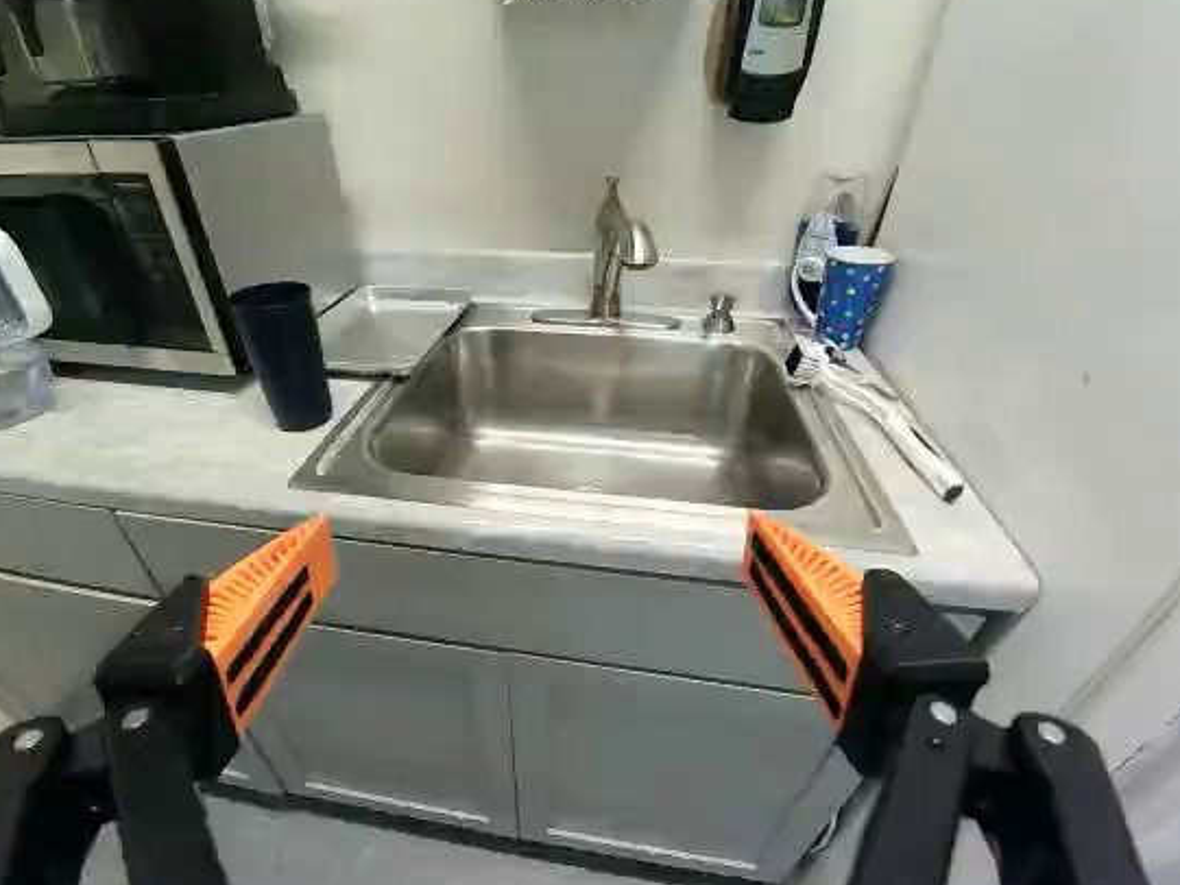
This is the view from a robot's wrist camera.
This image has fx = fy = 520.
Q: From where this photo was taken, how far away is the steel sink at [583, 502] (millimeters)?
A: I'd estimate 518 millimeters.
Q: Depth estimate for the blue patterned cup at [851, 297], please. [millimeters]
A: Around 719 millimeters.
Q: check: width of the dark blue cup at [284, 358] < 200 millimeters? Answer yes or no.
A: yes
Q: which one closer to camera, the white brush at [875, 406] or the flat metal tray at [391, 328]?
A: The white brush is nearer the lens.
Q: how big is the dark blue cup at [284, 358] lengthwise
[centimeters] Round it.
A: 17 centimeters, roughly.
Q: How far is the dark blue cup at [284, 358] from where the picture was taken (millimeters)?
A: The camera is 561 millimeters from the dark blue cup at [284, 358].
